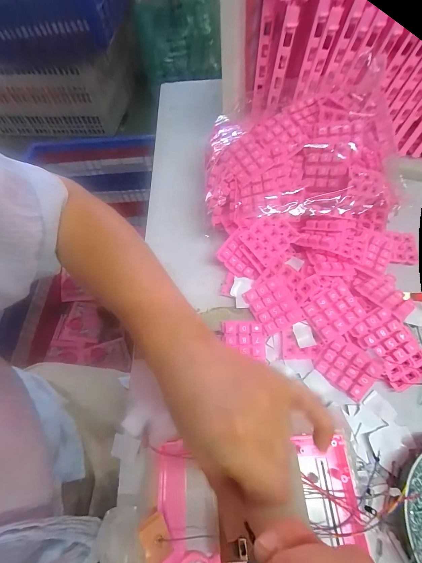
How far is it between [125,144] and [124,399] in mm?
872

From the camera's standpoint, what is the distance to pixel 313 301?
30.4 centimetres

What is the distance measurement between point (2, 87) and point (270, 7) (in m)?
1.749

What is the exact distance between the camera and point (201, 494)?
23.2 centimetres

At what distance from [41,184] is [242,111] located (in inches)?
11.78

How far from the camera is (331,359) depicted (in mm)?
292

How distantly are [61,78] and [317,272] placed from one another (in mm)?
1675

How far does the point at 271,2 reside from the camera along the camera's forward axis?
34.1cm

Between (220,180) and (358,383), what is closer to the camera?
(358,383)

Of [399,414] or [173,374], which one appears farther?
[399,414]

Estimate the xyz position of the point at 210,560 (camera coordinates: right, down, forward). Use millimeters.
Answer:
(-1, 219, 209)

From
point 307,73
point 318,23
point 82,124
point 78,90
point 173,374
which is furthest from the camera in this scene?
point 82,124

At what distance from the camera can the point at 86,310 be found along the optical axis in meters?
1.022

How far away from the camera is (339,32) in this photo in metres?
0.333

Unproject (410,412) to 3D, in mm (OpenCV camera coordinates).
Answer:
(208, 136, 277)

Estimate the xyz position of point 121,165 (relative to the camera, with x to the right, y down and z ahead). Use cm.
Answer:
(-34.1, -44.3, 101.1)

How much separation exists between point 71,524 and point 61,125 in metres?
1.984

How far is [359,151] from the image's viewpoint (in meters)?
0.331

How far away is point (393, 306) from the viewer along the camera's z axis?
11.70 inches

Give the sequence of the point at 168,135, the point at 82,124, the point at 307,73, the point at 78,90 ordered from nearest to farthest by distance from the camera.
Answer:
the point at 307,73, the point at 168,135, the point at 78,90, the point at 82,124

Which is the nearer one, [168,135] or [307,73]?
[307,73]

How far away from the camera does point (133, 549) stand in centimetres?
21.0

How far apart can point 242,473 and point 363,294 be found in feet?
0.806
